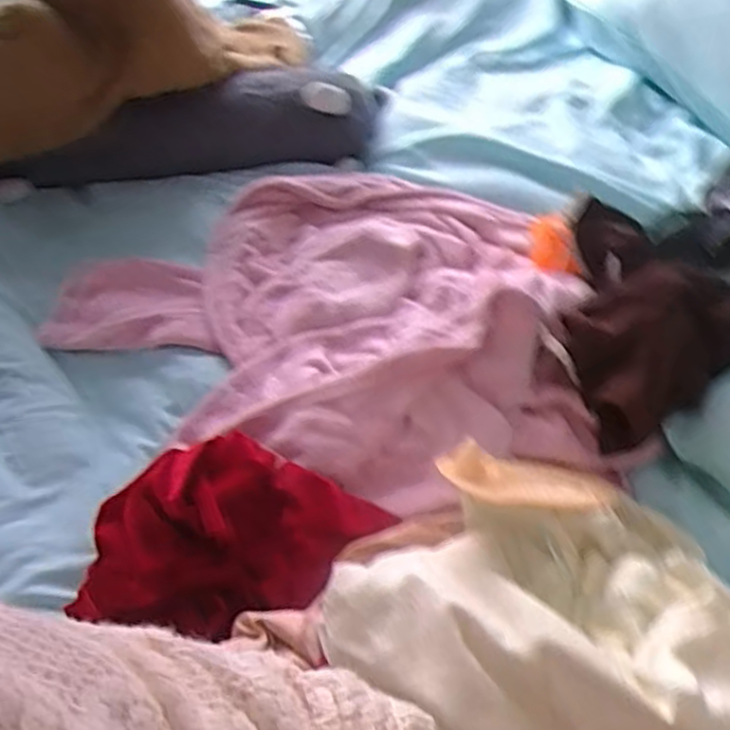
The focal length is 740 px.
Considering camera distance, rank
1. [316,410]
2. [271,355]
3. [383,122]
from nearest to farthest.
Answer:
[316,410] < [271,355] < [383,122]

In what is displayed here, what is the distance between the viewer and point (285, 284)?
865mm

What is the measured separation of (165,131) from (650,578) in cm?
82.6

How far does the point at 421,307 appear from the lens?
0.79 m

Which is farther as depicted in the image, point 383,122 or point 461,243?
point 383,122

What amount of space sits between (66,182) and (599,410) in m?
0.81

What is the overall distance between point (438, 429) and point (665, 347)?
0.22m

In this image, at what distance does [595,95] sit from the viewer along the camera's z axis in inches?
43.90

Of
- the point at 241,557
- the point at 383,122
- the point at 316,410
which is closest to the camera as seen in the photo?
the point at 241,557

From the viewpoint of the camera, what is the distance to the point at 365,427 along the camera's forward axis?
2.232 feet

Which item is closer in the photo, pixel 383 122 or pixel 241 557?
pixel 241 557

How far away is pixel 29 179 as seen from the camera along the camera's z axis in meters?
1.04

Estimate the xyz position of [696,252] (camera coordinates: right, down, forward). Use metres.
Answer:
(0.382, -0.130, 0.851)

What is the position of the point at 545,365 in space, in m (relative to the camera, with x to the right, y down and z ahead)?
(0.177, 0.000, 0.721)

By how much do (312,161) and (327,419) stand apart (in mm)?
530

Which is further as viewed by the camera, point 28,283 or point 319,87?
point 319,87

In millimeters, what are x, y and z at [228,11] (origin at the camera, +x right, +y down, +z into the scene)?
(-276, -711, 1486)

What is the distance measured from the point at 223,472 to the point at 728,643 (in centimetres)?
40.0

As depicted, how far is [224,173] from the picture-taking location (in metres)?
1.05

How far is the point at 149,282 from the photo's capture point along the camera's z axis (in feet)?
2.93

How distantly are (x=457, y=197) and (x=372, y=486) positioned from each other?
1.478ft

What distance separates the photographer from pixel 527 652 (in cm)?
46.2

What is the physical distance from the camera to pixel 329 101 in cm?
104.0
